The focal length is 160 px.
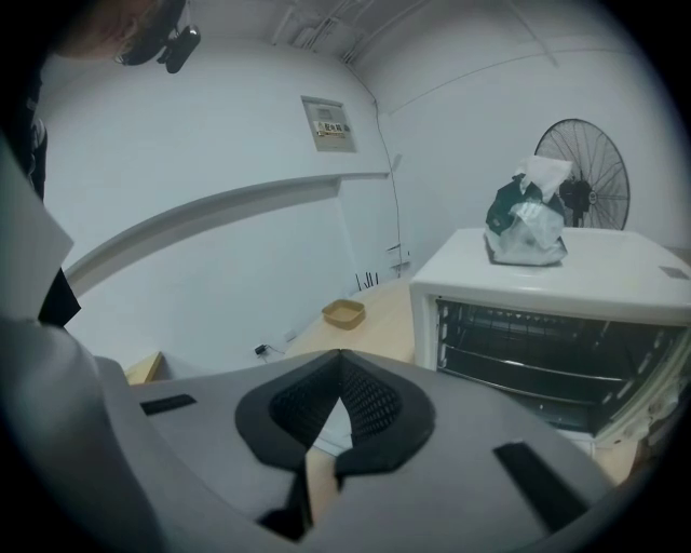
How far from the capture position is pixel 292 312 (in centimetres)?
123.8

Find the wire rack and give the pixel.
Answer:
[540,366]

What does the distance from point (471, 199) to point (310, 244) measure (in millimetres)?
1427

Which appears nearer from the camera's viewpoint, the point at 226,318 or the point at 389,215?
the point at 226,318

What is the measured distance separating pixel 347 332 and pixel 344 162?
131.9 cm

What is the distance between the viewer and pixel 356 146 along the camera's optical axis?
4.254 feet

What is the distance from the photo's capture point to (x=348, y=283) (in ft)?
5.069

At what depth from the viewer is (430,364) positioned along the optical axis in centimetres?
20.5

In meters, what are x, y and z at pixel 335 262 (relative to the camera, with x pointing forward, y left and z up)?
(1.439, 0.069, 0.074)

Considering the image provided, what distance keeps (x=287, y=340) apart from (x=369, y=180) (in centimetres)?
162.4

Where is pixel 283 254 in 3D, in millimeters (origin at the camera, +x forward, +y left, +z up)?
(1165, 442, 126)

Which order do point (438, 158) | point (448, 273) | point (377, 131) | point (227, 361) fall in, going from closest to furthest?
point (448, 273)
point (227, 361)
point (438, 158)
point (377, 131)

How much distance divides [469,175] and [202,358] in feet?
8.163

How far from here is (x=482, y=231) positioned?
0.244m

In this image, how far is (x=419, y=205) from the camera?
4.866ft

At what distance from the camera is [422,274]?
0.172 metres

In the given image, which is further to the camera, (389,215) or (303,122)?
(389,215)

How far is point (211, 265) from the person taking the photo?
2.898ft
